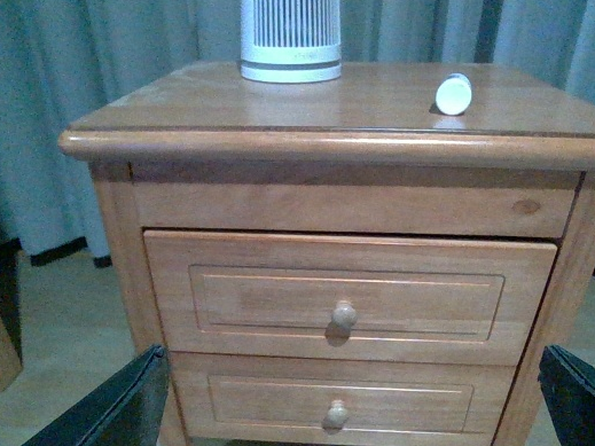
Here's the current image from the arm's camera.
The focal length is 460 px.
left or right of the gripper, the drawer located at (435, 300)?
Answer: Right.
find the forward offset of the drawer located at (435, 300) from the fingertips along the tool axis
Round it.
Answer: Approximately 29 cm.
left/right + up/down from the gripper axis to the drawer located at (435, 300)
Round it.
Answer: 11 cm to the right, then 19 cm down.
